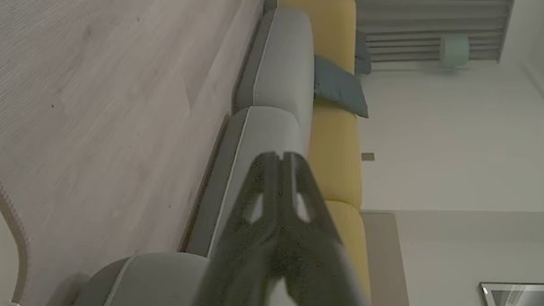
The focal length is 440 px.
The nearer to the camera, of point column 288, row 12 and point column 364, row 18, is point column 288, row 12.
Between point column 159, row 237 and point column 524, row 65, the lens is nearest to point column 159, row 237.
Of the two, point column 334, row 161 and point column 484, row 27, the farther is point column 484, row 27.
